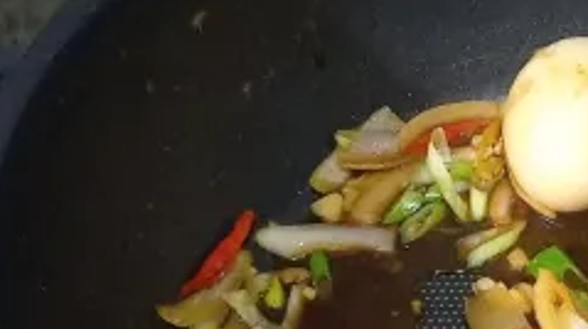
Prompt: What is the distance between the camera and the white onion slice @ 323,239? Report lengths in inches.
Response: about 22.4 in

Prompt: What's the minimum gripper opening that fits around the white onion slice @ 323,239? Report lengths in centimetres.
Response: about 0.7 cm

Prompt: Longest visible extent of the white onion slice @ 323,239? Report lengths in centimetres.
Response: about 3.7 cm

